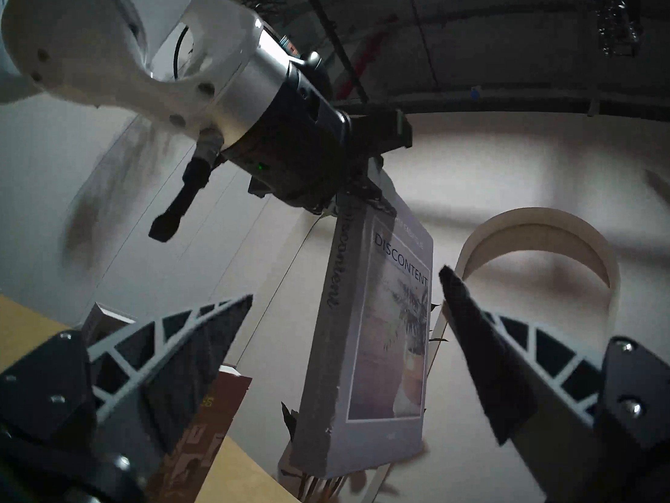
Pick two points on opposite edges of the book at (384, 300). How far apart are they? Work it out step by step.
Real size: about 23.7 cm
Edges: (351, 471), (404, 202)
Apparent size = sqrt((404 - 351)^2 + (471 - 202)^2) = 274 px
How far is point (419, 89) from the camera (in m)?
4.332
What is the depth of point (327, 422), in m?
0.178
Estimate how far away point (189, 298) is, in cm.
217.7
